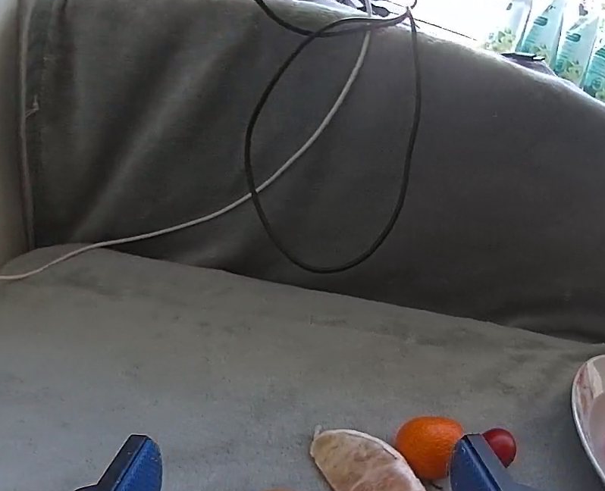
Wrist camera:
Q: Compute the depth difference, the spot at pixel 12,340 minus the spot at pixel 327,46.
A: -3.8 cm
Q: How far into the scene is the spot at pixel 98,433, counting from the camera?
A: 20.1 cm
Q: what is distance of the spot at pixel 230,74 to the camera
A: 28.2 cm
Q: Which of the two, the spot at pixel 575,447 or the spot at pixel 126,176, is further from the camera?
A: The spot at pixel 126,176
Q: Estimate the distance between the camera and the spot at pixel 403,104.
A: 29.3 cm
